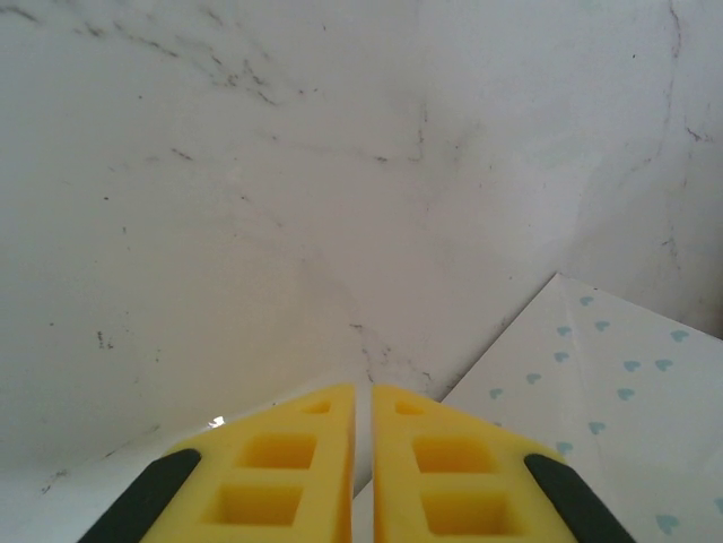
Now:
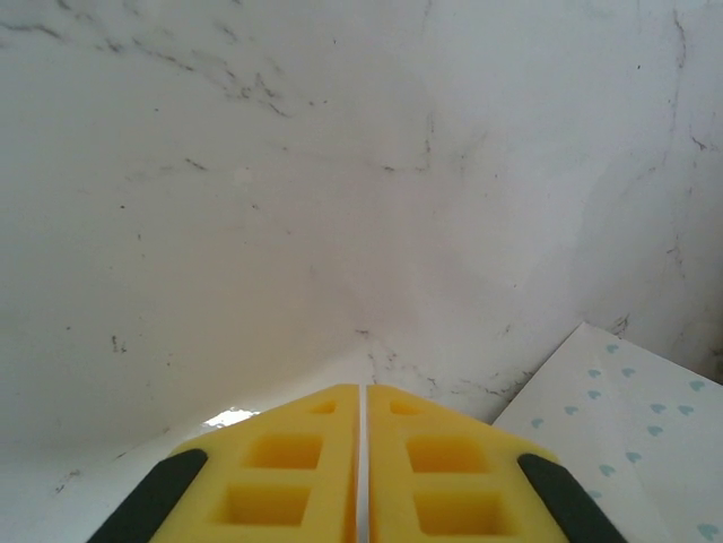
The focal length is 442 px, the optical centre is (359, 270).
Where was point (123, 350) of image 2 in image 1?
[110, 346]
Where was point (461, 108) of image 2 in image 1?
[455, 97]
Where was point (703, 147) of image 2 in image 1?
[698, 138]
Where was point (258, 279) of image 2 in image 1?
[248, 273]
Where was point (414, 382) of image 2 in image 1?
[409, 377]
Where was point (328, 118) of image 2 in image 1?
[318, 106]
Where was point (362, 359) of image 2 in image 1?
[355, 353]
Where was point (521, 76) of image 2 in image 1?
[515, 64]
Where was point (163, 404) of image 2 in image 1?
[152, 401]
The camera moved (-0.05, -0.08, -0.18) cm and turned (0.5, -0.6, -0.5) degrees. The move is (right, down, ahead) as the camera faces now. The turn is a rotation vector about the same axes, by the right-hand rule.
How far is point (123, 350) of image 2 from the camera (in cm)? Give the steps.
In image 1: (110, 346)
Lens distortion: small
Corrected for the turn = (110, 346) rotated by (-0.5, 0.6, 0.5) degrees = (115, 347)
Parallax in x = 115 - 123 = -8 px, too small to triangulate
Depth ≈ 7.8 cm
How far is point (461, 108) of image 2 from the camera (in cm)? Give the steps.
In image 1: (455, 97)
Lens distortion: small
Corrected for the turn = (455, 97) rotated by (-0.5, 0.6, 0.5) degrees = (461, 102)
Parallax in y = 102 - 108 = -6 px, too small to triangulate
Depth ≈ 9.8 cm
